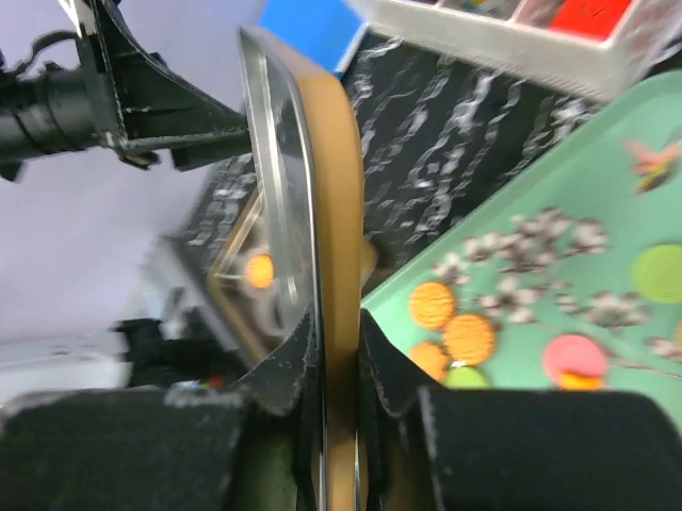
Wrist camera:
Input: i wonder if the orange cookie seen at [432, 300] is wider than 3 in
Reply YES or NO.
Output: NO
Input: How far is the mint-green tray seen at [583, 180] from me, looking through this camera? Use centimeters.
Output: 35.9 cm or so.
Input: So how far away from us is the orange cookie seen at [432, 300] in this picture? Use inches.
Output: Maybe 16.5 in.
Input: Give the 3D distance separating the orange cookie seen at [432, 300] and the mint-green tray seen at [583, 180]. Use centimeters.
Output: Looks like 17.3 cm.
